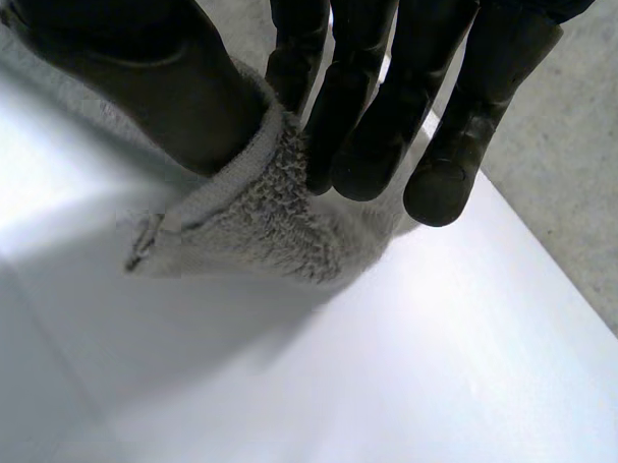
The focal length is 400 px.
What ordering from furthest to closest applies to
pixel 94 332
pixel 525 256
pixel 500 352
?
1. pixel 525 256
2. pixel 500 352
3. pixel 94 332

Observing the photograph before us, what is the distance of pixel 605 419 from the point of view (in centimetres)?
35.7

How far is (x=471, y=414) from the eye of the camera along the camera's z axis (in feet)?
0.789

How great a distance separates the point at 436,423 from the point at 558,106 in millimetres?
442

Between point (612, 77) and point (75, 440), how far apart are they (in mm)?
582

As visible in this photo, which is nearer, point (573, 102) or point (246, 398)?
point (246, 398)

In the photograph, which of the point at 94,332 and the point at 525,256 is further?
the point at 525,256

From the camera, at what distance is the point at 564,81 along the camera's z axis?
47.6 cm

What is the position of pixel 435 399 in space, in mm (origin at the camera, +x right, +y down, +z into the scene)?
(71, 95, 227)

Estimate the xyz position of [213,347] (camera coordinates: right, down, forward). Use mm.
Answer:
(-38, 46, 161)

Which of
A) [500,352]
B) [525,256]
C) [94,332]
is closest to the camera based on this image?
[94,332]

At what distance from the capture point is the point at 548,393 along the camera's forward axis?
0.316m

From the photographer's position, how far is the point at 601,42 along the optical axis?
447 millimetres

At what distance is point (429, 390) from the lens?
0.228 meters

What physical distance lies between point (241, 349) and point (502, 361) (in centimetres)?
21.9

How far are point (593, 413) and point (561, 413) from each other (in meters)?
0.065

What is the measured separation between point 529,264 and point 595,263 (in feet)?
0.407

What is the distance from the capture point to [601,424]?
1.138ft

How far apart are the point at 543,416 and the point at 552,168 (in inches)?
13.31

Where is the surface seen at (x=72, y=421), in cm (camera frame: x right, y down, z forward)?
(-7.2, 5.8, 12.2)

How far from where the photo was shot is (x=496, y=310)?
0.336 metres

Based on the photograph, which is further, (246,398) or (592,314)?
(592,314)

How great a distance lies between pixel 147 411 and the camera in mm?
135
